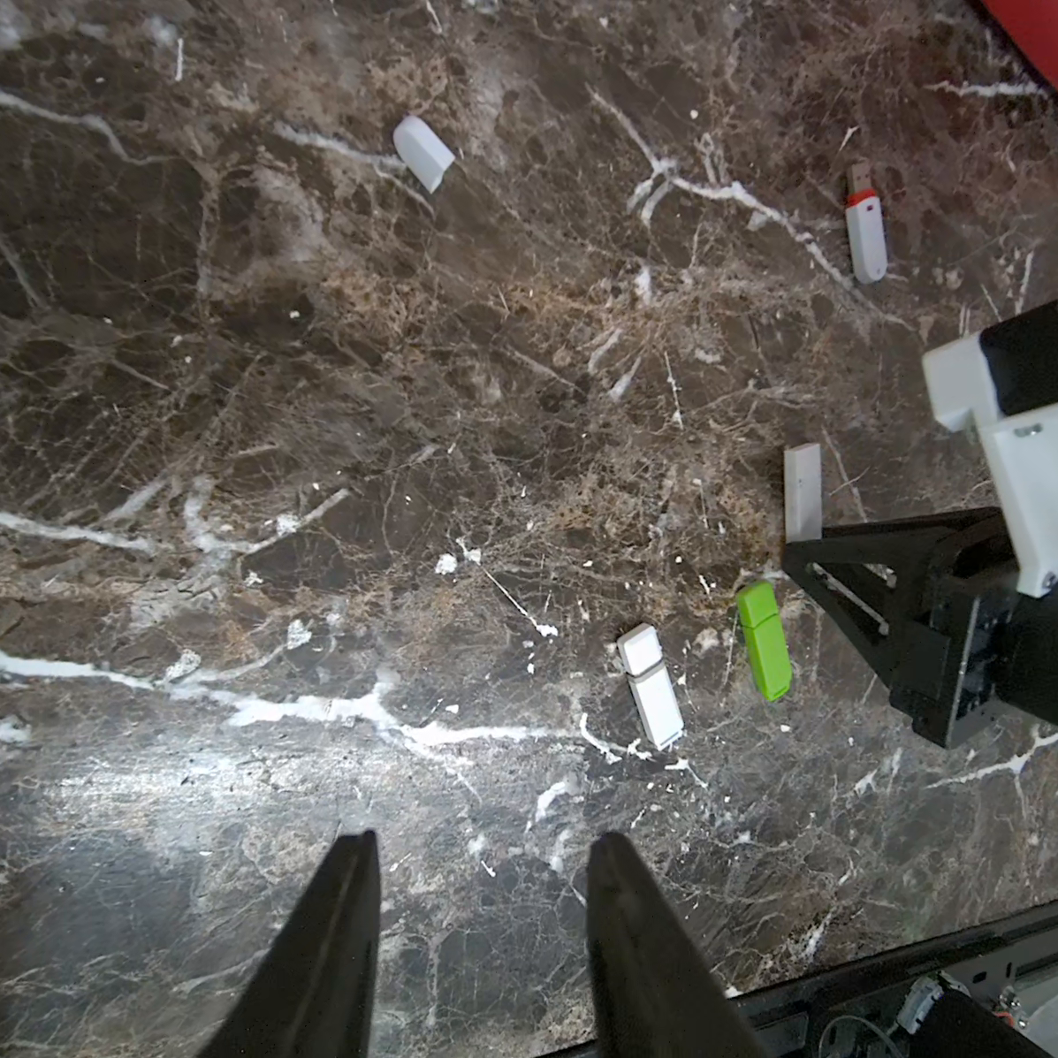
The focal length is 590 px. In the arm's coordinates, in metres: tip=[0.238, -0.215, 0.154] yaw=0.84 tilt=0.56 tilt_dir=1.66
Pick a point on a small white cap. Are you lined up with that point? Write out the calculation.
Small white cap: pixel (424, 152)
Spot straight below the gripper: (331, 647)
Offset right in the image ≈ 0.033 m
Offset up in the image ≈ 0.169 m
Image right, in the arm's axes = (cos(yaw), sin(yaw)) = (cos(0.84), sin(0.84)) = (0.667, 0.745)
Image up, in the arm's axes = (-sin(yaw), cos(yaw)) = (-0.745, 0.667)
Move = offset right × image right + offset up × image up = 0.033 × (0.667, 0.745) + 0.169 × (-0.745, 0.667) = (-0.104, 0.137) m
Goal = tip + move = (0.238, -0.215) + (-0.104, 0.137) = (0.134, -0.078) m
Distance to move = √((-0.104)² + 0.137²) = 0.172 m
Lined up (within 0.02 m)? 0.172 ≥ 0.02, so no
